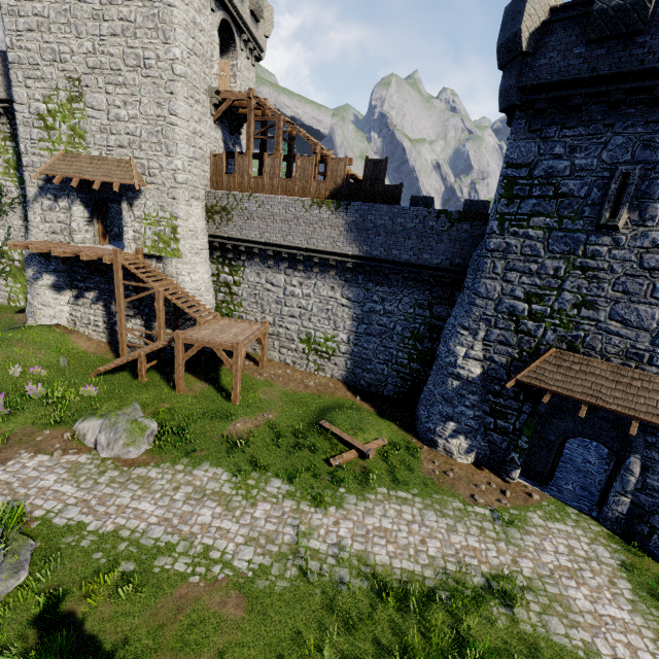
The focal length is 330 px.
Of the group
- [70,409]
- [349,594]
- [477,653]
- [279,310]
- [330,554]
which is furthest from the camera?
[279,310]

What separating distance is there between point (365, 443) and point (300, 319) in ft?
27.7

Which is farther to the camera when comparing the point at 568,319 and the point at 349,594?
the point at 568,319

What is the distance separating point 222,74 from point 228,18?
283cm

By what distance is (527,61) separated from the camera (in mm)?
10945

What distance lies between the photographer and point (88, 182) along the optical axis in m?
19.0

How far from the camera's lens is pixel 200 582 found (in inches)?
335

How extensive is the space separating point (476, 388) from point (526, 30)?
12556mm

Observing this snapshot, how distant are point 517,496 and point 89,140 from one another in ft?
87.7

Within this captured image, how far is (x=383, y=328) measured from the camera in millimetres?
17938

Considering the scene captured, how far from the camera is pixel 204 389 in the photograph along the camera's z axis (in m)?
17.3

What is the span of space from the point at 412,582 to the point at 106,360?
1908 centimetres

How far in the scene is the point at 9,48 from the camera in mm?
17109

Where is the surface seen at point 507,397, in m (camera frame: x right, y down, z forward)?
(7.25, 2.79, 13.45)

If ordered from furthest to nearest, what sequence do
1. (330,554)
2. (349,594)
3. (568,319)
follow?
(568,319)
(330,554)
(349,594)

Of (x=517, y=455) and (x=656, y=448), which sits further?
(x=517, y=455)

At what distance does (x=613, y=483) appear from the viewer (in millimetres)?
12000

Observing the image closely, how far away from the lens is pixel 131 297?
19734mm

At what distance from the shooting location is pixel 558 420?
506 inches

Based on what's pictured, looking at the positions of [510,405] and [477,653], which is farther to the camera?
[510,405]

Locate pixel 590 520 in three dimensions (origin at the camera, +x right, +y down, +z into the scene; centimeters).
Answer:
(954, 698, 1205)

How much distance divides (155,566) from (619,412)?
14479 millimetres

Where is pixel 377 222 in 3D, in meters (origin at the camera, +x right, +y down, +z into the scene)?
(2.37, -5.28, 16.33)
